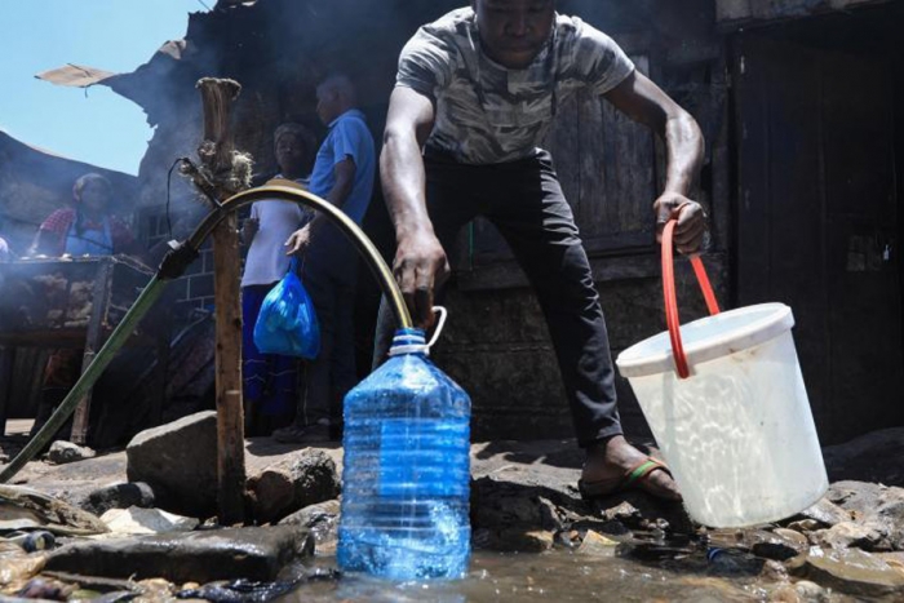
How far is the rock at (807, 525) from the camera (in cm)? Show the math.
Endpoints: (788, 528), (827, 526)
True size ≈ 13.9 cm
Size in pixels = √((827 - 788)² + (528 - 526)²) = 39 px
Focal length ≈ 800 px
Depth = focal length · true size / size in pixels = 800 · 13.9 / 39 = 285.1 cm
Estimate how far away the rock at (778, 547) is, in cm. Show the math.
Endpoints: (749, 545), (807, 545)
True size ≈ 17.6 cm
Size in pixels = 807 - 749 = 58 px
Depth = focal length · true size / size in pixels = 800 · 17.6 / 58 = 242.8 cm
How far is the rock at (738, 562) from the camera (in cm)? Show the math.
Endpoints: (707, 558), (762, 567)
True size ≈ 16.1 cm
Size in pixels = √((762 - 707)² + (567 - 558)²) = 56 px
Depth = focal length · true size / size in pixels = 800 · 16.1 / 56 = 230.0 cm
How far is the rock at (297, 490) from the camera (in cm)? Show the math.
Endpoints: (246, 502), (337, 465)
True size ≈ 38.2 cm
Size in pixels = √((337 - 246)² + (502 - 465)²) = 98 px
Depth = focal length · true size / size in pixels = 800 · 38.2 / 98 = 311.8 cm
